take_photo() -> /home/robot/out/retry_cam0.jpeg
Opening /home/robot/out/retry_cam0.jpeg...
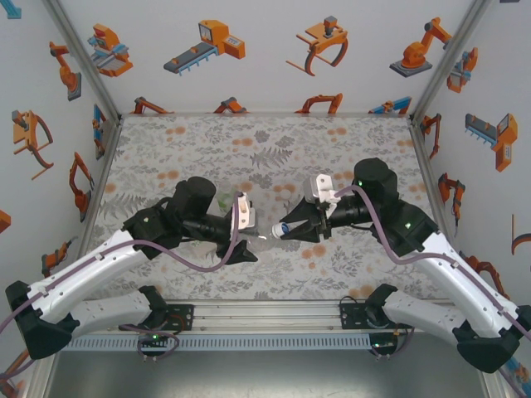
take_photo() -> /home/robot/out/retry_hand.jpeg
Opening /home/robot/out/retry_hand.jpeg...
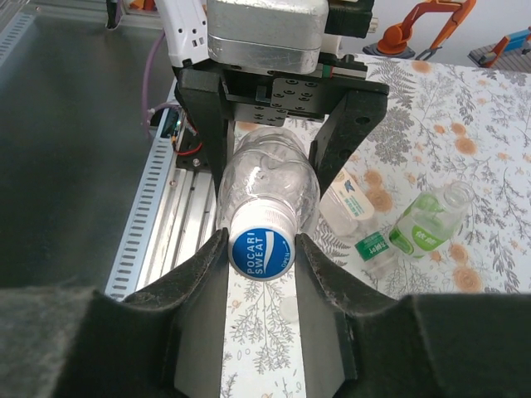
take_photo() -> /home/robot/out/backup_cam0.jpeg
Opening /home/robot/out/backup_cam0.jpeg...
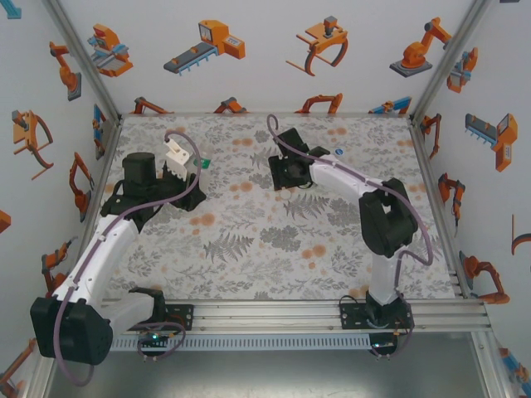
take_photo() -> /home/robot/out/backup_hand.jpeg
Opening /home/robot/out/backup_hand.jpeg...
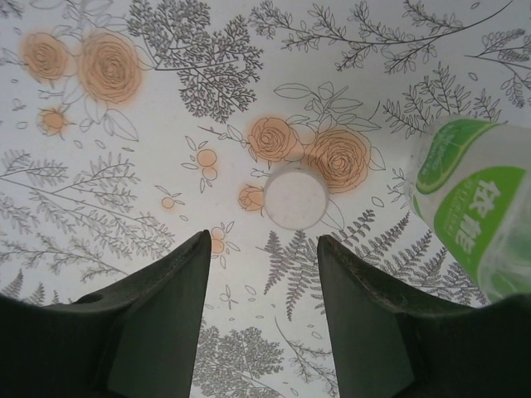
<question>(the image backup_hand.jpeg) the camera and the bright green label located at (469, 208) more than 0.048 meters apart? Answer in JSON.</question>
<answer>{"estimate": true}</answer>
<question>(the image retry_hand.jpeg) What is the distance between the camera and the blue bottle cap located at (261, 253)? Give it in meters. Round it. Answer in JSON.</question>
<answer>{"estimate_m": 0.14}</answer>
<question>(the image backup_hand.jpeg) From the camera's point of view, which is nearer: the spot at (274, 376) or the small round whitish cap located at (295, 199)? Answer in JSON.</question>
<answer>{"estimate": "small round whitish cap located at (295, 199)"}</answer>
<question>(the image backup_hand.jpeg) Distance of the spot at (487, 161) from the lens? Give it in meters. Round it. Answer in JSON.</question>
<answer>{"estimate_m": 0.11}</answer>
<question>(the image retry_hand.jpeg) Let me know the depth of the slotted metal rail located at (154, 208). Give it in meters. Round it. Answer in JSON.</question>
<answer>{"estimate_m": 0.51}</answer>
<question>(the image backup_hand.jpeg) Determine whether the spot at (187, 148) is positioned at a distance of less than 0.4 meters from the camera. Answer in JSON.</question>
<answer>{"estimate": true}</answer>
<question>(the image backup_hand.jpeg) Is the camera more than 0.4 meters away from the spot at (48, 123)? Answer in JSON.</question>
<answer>{"estimate": false}</answer>
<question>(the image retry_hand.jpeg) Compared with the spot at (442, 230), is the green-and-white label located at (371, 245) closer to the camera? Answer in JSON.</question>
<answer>{"estimate": false}</answer>
